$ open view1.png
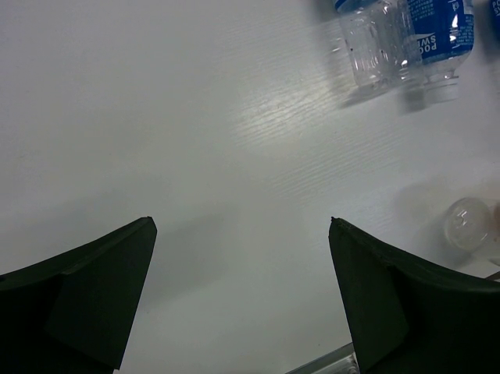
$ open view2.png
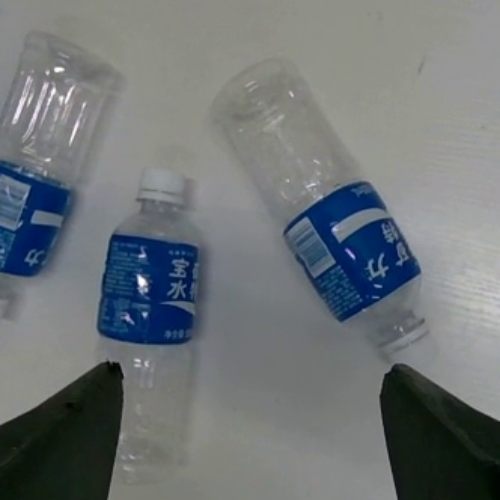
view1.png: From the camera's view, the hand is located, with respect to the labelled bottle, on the left.
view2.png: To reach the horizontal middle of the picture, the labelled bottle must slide left.
